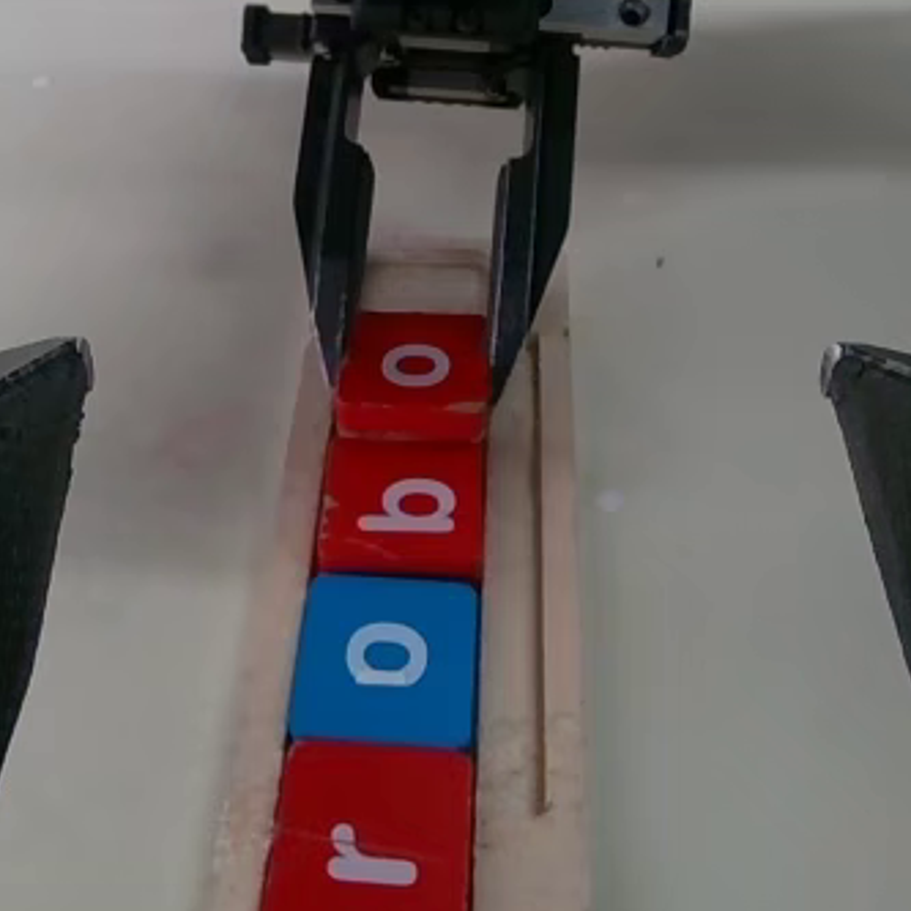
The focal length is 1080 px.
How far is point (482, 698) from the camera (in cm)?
18.7
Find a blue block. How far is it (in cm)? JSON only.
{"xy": [389, 647], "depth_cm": 19.1}
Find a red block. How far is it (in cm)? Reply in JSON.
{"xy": [370, 852], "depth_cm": 16.8}
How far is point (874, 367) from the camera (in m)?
0.094
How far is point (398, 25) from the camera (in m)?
0.213
